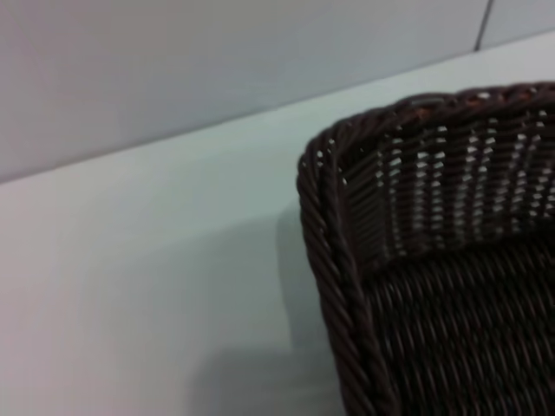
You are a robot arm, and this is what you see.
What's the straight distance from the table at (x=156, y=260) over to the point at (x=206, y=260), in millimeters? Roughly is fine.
I'd say 46 millimeters.

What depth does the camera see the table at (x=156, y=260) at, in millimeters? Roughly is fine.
It's roughly 475 millimeters from the lens.

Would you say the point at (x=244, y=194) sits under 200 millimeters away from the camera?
no

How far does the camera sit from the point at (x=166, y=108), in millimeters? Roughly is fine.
Approximately 520 millimeters.

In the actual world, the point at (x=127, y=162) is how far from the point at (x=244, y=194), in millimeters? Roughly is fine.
It's about 131 millimeters.

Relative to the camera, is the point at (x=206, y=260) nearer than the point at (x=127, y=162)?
yes

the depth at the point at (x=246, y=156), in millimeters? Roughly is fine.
The depth is 534 millimeters.

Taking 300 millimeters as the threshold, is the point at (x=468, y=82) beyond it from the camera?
yes

